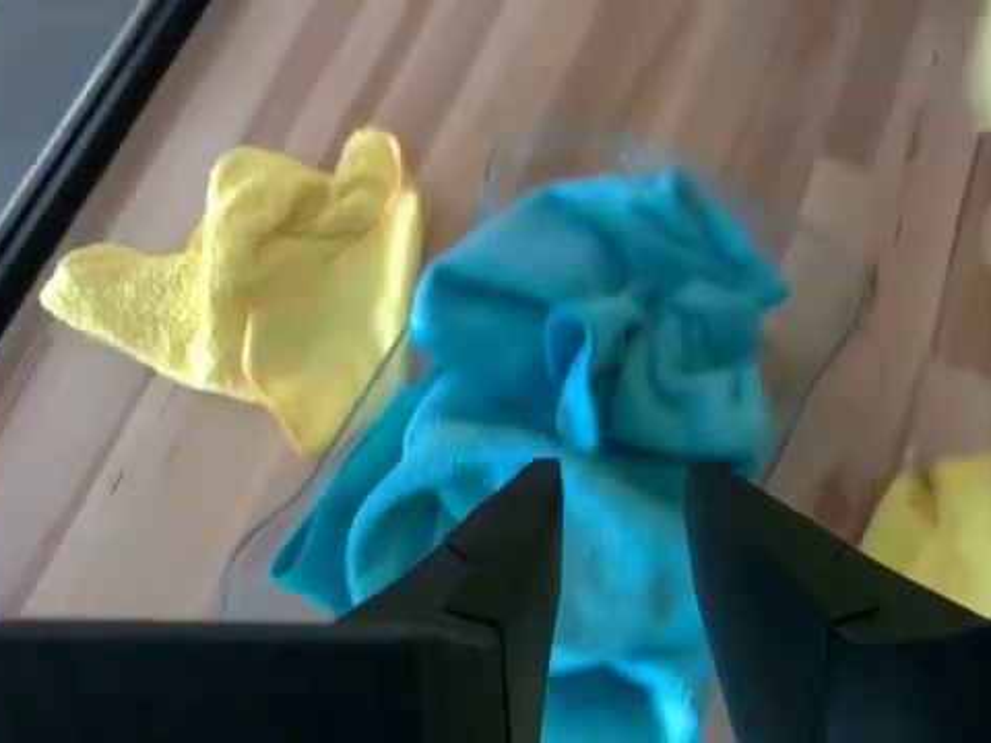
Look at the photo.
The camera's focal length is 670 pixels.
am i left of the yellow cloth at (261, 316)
No.

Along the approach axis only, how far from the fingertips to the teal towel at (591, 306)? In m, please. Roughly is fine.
0.16

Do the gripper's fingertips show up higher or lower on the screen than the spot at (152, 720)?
Higher.

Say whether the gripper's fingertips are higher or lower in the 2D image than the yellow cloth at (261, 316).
Lower.

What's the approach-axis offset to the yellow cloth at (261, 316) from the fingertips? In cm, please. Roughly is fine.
25

